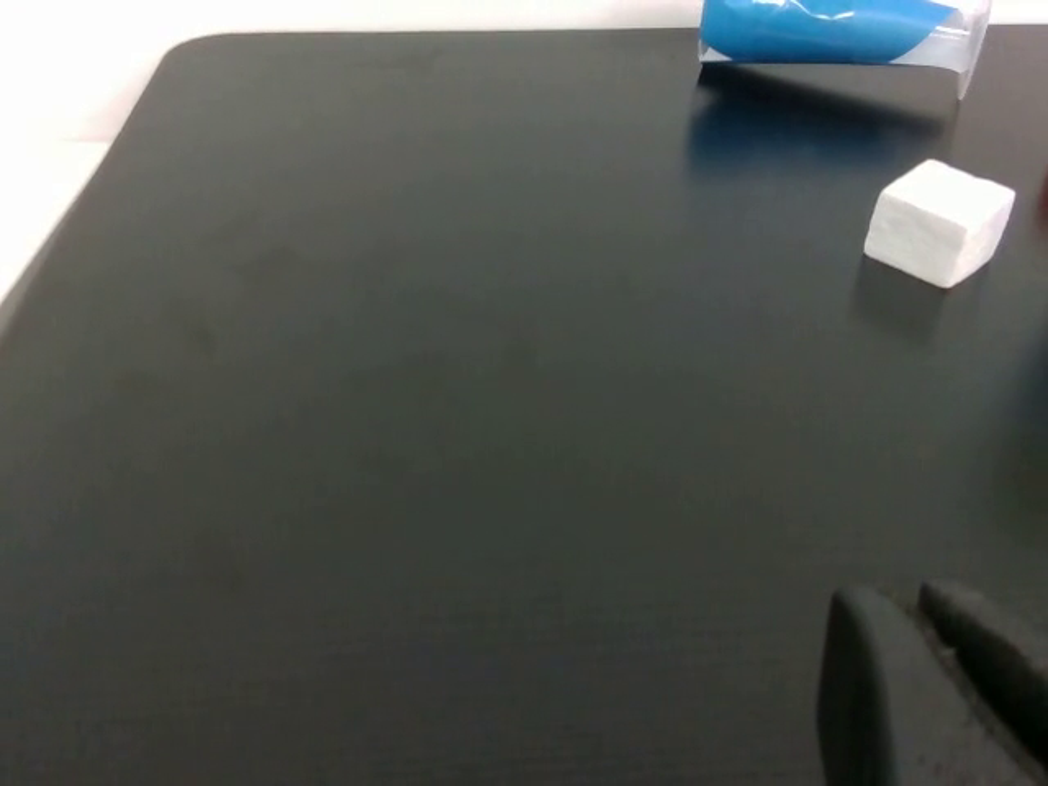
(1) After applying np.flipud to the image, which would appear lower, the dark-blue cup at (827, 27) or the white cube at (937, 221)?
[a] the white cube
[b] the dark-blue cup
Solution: b
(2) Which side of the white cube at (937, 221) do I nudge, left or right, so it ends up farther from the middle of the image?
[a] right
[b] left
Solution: b
